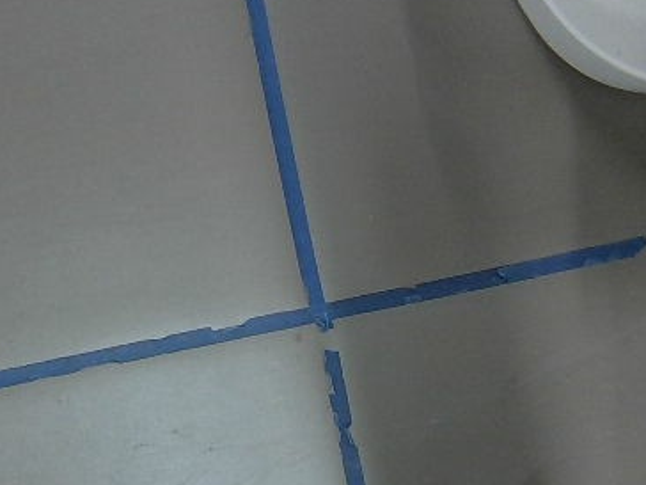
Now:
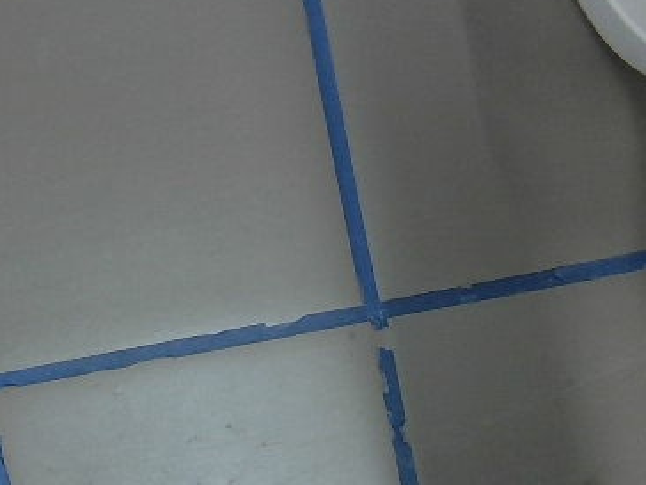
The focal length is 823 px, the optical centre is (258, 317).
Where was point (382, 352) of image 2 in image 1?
[328, 354]
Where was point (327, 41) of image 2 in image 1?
[268, 43]
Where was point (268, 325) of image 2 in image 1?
[214, 329]
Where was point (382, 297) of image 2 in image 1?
[327, 298]
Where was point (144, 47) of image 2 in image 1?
[84, 49]
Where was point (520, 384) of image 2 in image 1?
[465, 384]
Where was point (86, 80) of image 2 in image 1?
[26, 83]
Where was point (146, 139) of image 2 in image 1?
[88, 142]
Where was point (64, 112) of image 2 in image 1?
[4, 116]
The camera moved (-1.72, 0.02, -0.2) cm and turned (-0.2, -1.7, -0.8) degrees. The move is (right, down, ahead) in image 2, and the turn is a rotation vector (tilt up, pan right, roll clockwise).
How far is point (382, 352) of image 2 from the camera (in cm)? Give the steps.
Match in image 1: (328, 354)
Lens distortion: small
Without the rotation = (328, 354) rotated by (0.2, 1.7, 0.8) degrees = (352, 352)
Parallax in x = 352 − 382 = -30 px
Pixels from centre = 352 − 258 = 94 px
Depth = (focal length × move right − pixels from centre × move ahead) / parallax = (823 × (-1.72) − 94 × (-0.2)) / (-30) = (-1415.56 − (-18.8)) / (-30) = -1396.76 / (-30) = 46.6 cm
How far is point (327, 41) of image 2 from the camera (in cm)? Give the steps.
Match in image 1: (268, 43)
Lens distortion: small
Without the rotation = (268, 43) rotated by (0.2, 1.7, 0.8) degrees = (296, 40)
Parallax in x = 296 − 327 = -31 px
Pixels from centre = 296 − 258 = 38 px
Depth = (focal length × move right − pixels from centre × move ahead) / parallax = (823 × (-1.72) − 38 × (-0.2)) / (-31) = (-1415.56 − (-7.6)) / (-31) = -1407.96 / (-31) = 45.4 cm
